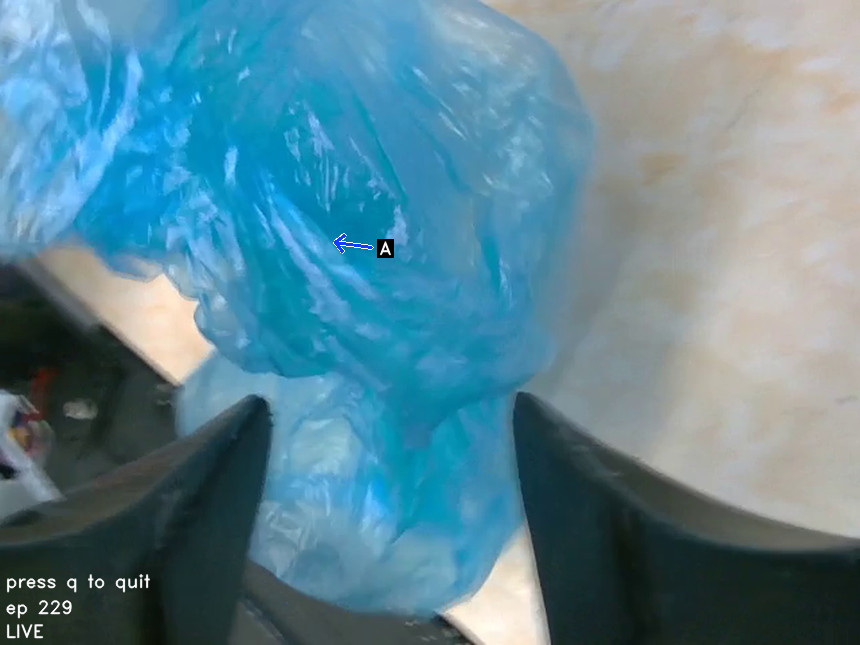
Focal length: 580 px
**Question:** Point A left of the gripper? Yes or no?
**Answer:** yes

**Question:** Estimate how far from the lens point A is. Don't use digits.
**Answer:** fourteen centimetres

